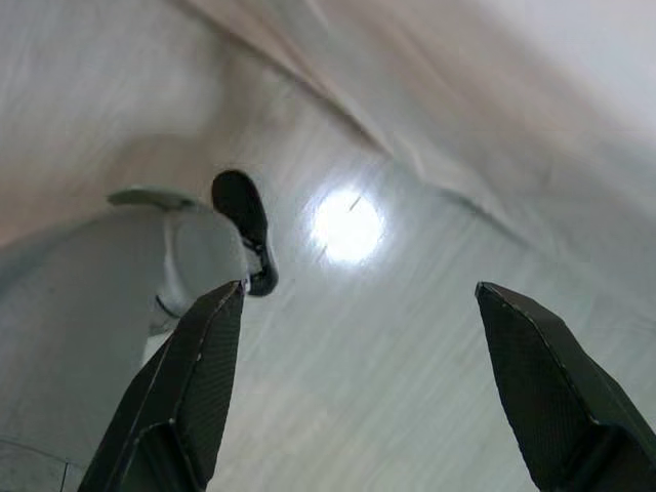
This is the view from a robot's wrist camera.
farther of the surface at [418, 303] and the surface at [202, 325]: the surface at [418, 303]
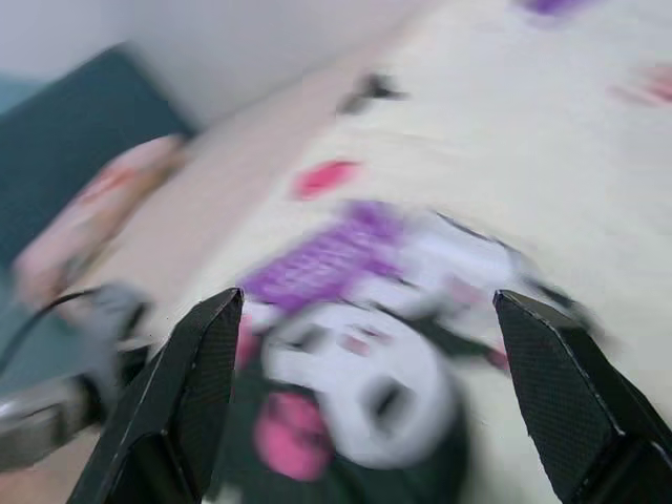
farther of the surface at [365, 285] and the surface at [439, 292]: the surface at [365, 285]
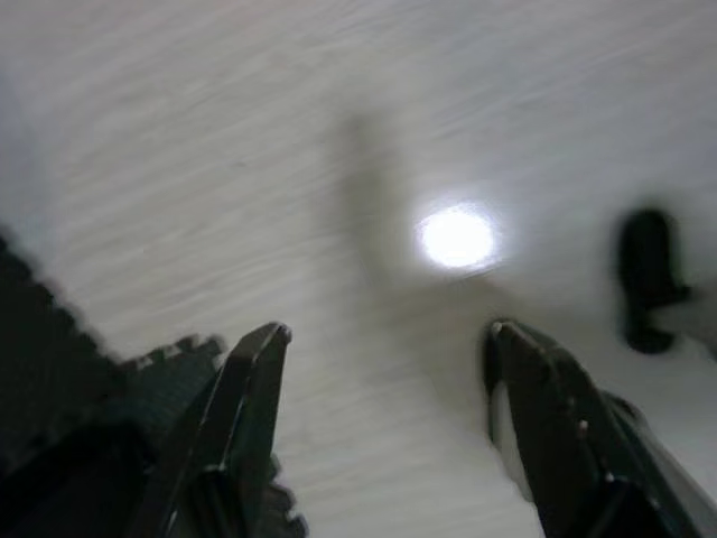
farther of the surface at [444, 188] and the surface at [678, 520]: the surface at [444, 188]
